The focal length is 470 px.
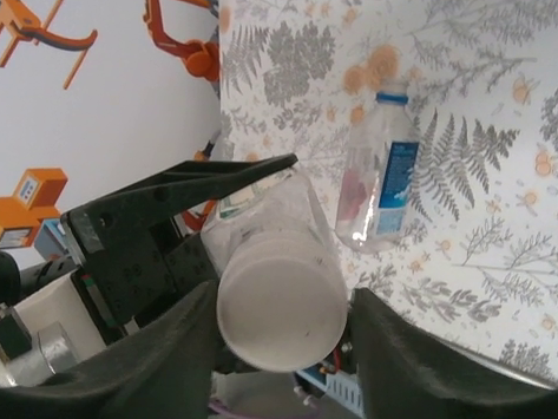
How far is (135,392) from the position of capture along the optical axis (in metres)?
0.067

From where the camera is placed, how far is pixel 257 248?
140 mm

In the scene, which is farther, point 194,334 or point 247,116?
point 247,116

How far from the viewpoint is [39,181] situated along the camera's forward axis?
27.72 inches

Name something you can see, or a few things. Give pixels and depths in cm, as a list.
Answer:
- white cap (277,290): 13.3 cm

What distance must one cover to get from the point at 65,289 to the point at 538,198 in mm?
325

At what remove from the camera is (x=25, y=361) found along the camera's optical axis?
0.567 ft

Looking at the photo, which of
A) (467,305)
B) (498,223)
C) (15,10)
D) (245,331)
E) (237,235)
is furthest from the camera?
(15,10)

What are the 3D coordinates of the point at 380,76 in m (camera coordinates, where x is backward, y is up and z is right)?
(-0.473, 0.134, 0.103)

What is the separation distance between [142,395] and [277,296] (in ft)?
0.221

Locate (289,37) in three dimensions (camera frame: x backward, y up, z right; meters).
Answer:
(-0.602, 0.219, 0.014)

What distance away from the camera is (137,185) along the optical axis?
249 mm

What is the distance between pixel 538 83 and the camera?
33.9cm

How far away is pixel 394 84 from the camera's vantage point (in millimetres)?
413

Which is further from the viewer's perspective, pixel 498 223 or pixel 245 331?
pixel 498 223

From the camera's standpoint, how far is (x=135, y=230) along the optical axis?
22.9 centimetres

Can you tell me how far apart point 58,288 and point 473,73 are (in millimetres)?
347

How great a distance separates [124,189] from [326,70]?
1.194 feet
